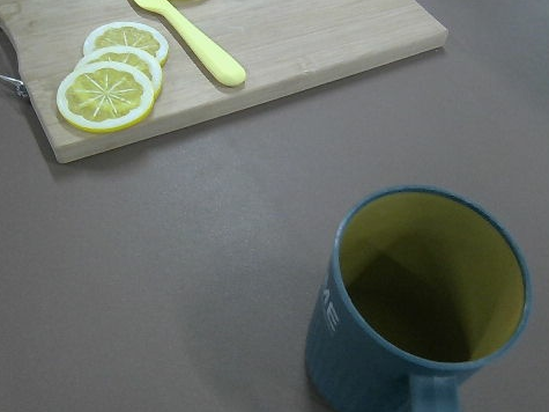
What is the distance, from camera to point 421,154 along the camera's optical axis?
1.260 ft

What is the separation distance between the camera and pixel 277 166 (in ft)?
1.193

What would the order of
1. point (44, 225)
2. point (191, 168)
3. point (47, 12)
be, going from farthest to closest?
point (47, 12)
point (191, 168)
point (44, 225)

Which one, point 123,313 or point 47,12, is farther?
point 47,12

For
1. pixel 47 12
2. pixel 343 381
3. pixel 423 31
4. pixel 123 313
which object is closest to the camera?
pixel 343 381

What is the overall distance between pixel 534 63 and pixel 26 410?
18.21 inches

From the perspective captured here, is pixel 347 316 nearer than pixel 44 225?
Yes

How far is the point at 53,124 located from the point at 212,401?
0.195 m

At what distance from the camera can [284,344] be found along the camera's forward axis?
0.948 ft

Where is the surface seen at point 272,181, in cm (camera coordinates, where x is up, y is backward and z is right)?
(1.6, -35.5, -0.1)

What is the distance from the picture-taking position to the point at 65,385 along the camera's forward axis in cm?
26.7

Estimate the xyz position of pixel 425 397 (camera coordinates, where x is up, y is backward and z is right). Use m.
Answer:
(-0.068, -0.190, 0.054)

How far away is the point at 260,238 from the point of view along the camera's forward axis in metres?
0.328

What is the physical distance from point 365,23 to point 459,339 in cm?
28.4

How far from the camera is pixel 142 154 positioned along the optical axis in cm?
35.7

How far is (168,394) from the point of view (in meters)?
0.269

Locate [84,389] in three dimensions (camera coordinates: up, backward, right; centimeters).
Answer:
(-8.8, -26.6, -9.1)

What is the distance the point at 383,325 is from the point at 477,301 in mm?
63

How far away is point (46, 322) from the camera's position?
0.285 m

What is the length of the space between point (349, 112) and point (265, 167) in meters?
0.087

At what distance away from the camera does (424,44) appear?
0.448 meters

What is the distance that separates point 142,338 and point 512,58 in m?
0.391

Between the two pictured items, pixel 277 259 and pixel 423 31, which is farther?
pixel 423 31
